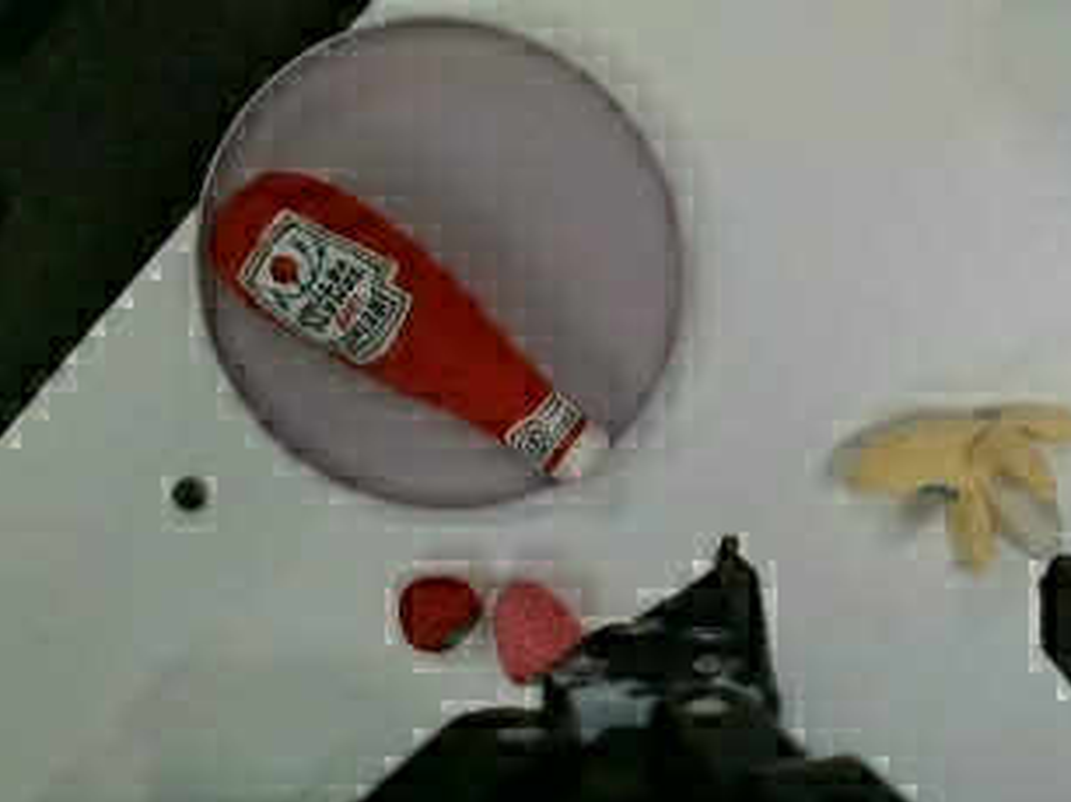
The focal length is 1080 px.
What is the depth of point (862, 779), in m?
0.09
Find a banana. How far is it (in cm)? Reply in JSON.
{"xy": [967, 471], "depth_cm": 57.6}
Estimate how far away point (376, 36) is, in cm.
55.0
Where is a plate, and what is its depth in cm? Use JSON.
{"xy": [593, 194], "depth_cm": 57.9}
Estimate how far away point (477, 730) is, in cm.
10.2
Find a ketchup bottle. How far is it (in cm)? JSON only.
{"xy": [393, 323], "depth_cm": 51.7}
